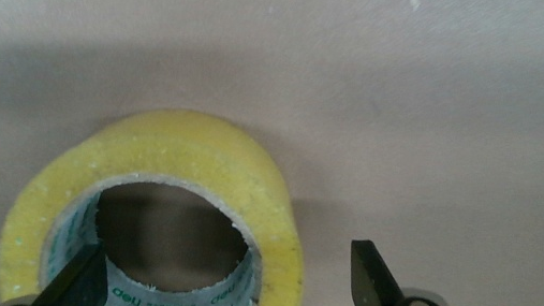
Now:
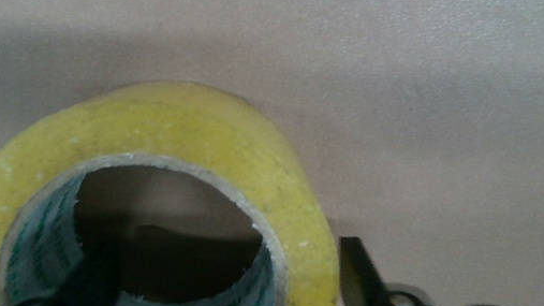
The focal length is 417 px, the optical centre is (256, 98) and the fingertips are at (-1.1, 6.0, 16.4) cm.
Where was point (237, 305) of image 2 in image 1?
[231, 290]
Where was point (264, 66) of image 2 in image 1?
[245, 92]
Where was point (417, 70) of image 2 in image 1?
[374, 89]
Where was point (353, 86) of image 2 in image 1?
[320, 106]
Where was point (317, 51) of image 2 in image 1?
[288, 78]
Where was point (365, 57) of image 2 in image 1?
[329, 81]
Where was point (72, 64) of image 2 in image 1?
[89, 96]
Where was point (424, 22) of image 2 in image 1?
[377, 49]
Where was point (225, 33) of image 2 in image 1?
[212, 68]
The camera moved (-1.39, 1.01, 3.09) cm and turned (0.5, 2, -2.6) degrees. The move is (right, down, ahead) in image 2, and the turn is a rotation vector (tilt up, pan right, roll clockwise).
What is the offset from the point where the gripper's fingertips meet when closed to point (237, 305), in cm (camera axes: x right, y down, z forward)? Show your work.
In image 1: (231, 290)
Lens distortion: small
With the camera's turn undone = (231, 290) rotated by (-0.5, -2, 2.6) degrees = (207, 293)
Shift in x = 207 − 237 = -30 px
Pixels from centre = 207 − 256 = -49 px
Depth = (focal length × move right − pixels from centre × move ahead) / shift = (417 × (-1.39) − (-49) × 3.09) / (-30) = (-579.63 − (-151.41)) / (-30) = -428.22 / (-30) = 14.3 cm
Right of the camera = (x − centre x) × depth / focal length = (237 − 256) × 14.3 / 417 = -0.7 cm
Down from the camera = (y − centre y) × depth / focal length = (305 − 98) × 14.3 / 417 = 7.1 cm
Offset = (right, down, depth) − fingertips = (-0.7, 7.1, 14.3) − (-1.1, 6.0, 16.4) = (0.4, 1.1, -2.1) cm
Would the fingertips close on that exact spot? yes
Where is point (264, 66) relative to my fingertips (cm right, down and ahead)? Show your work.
In image 1: (245, 92)
Lens distortion: small
With the camera's turn undone = (245, 92) rotated by (-0.5, -2, 2.6) degrees = (231, 95)
Shift in x = 231 − 264 = -33 px
Pixels from centre = 231 − 256 = -25 px
Depth = (focal length × move right − pixels from centre × move ahead) / shift = (417 × (-1.39) − (-25) × 3.09) / (-33) = (-579.63 − (-77.25)) / (-33) = -502.38 / (-33) = 15.2 cm
Right of the camera = (x − centre x) × depth / focal length = (264 − 256) × 15.2 / 417 = 0.3 cm
Down from the camera = (y − centre y) × depth / focal length = (66 − 98) × 15.2 / 417 = -1.2 cm
Offset = (right, down, depth) − fingertips = (0.3, -1.2, 15.2) − (-1.1, 6.0, 16.4) = (1.4, -7.2, -1.2) cm
Would the fingertips close on that exact spot? no
